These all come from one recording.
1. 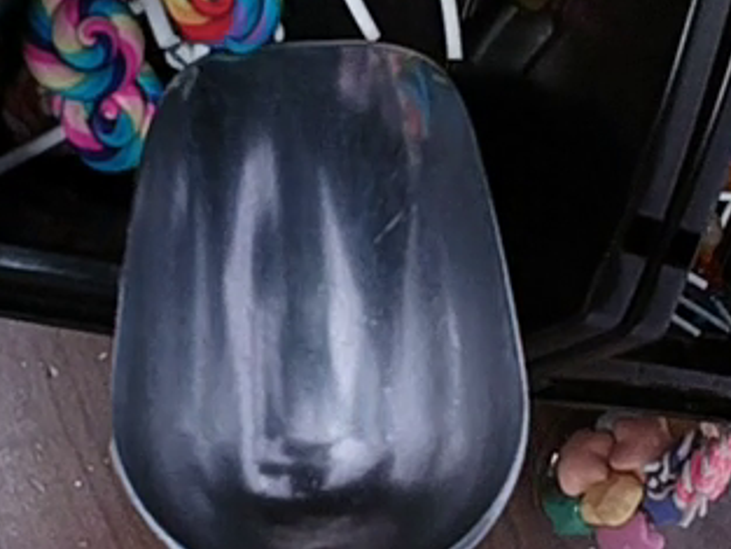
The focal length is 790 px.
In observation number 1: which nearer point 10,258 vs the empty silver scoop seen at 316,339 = the empty silver scoop seen at 316,339
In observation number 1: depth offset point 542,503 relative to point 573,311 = 13 cm
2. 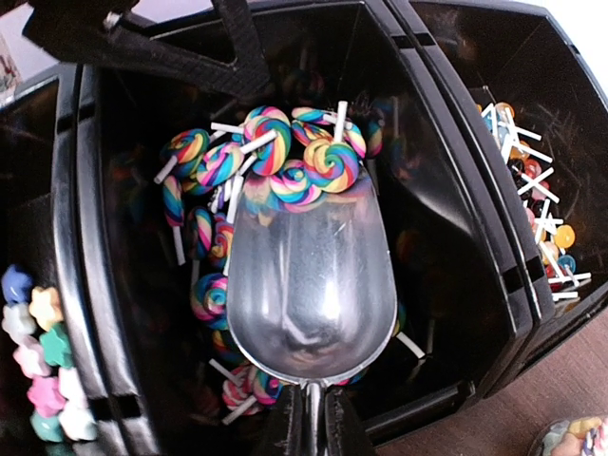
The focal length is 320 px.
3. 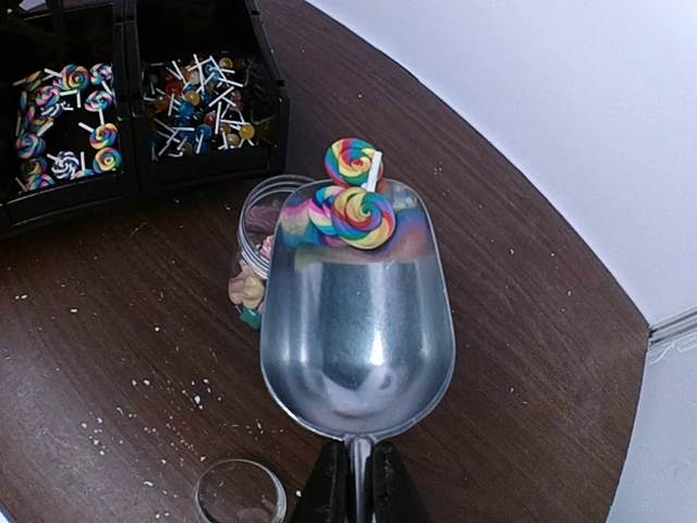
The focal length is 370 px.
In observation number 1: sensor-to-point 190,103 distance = 13 cm
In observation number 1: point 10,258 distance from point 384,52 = 7 cm
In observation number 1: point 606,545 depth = 24 cm
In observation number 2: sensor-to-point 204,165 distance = 14 cm
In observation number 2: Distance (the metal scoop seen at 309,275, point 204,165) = 7 cm
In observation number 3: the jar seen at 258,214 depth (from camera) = 20 cm
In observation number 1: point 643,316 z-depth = 14 cm
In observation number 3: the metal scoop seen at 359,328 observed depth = 12 cm
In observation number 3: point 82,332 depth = 23 cm
